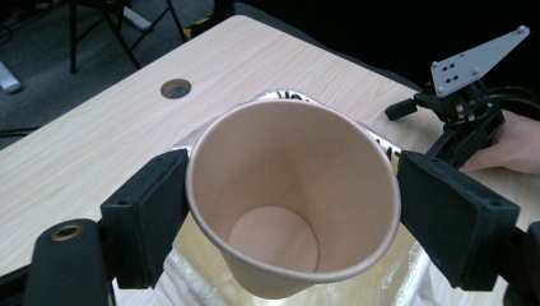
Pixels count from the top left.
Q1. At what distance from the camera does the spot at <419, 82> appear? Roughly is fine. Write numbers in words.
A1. sixty-nine centimetres

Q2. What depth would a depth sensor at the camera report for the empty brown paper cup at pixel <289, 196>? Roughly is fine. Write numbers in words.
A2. seventeen centimetres

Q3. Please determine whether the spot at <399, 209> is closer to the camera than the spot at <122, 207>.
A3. no

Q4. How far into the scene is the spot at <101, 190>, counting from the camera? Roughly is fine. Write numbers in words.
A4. thirty-three centimetres

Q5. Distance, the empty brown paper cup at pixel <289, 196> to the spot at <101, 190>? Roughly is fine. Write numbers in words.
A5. twenty-seven centimetres

